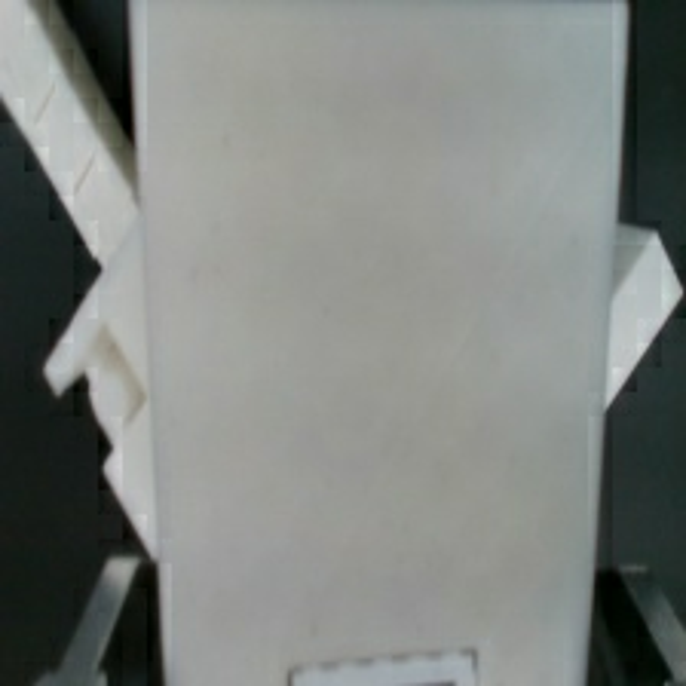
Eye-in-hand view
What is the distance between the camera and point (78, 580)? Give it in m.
approx. 0.233 meters
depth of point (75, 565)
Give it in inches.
approx. 9.1 inches
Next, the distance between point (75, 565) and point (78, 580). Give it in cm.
approx. 0.5 centimeters
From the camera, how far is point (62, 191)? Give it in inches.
approx. 7.7 inches
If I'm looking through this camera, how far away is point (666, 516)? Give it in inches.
approx. 9.7 inches
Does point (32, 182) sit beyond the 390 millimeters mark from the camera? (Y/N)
N
